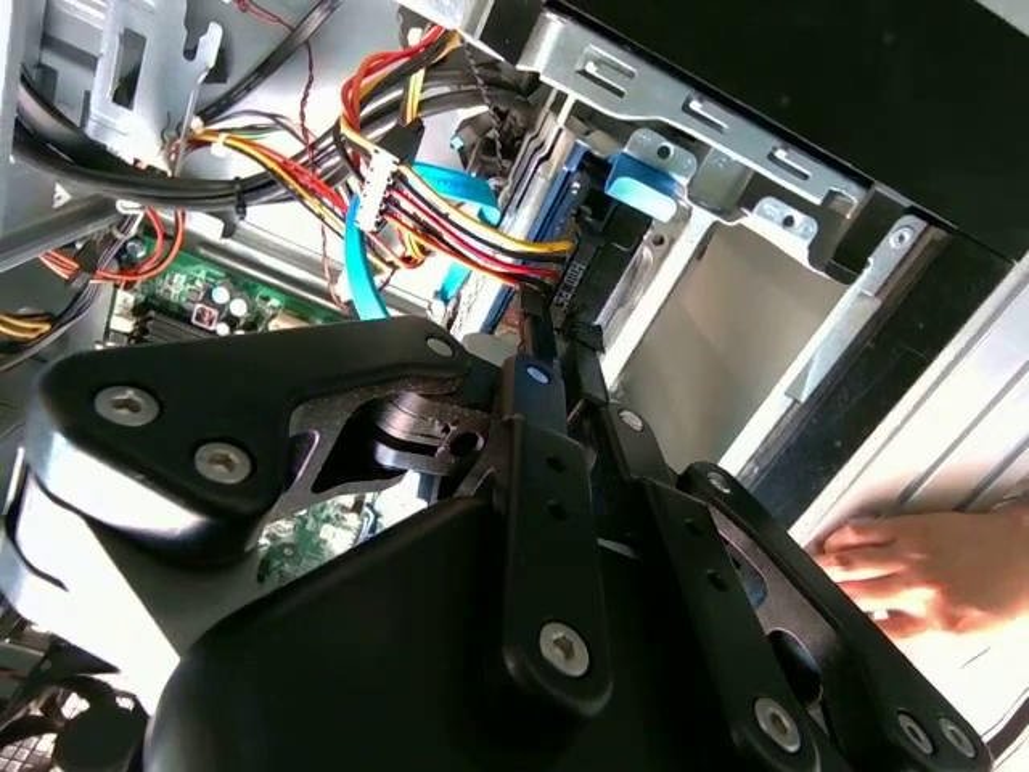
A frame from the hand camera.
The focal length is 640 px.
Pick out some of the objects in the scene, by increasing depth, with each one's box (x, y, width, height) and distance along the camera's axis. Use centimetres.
blue plastic latch: [605, 153, 73, 71]; 14.7 cm
black cable: [14, 42, 517, 169]; 19.0 cm
black cable: [198, 0, 144, 124]; 27.7 cm
multicolored wire bundle: [40, 209, 145, 76]; 28.3 cm
green circuit board: [133, 253, 209, 80]; 30.5 cm
green circuit board: [257, 497, 111, 92]; 38.1 cm

